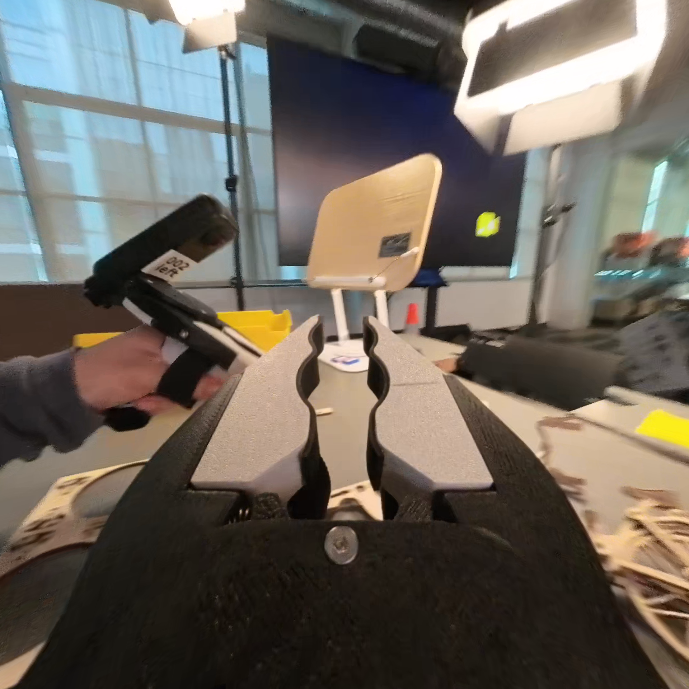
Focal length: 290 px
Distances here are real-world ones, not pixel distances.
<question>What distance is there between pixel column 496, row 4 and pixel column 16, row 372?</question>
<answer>25.3 in</answer>
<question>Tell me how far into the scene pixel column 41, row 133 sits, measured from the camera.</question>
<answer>80.8 in</answer>
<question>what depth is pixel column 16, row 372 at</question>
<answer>7.8 in</answer>
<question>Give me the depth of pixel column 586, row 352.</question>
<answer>17.6 in</answer>
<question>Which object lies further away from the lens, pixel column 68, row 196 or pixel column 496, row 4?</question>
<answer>Pixel column 68, row 196</answer>
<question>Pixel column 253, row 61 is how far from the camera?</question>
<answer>98.0 in</answer>
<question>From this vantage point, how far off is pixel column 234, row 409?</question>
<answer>3.2 in</answer>
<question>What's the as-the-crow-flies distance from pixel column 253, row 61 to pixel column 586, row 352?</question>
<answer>133.6 in</answer>
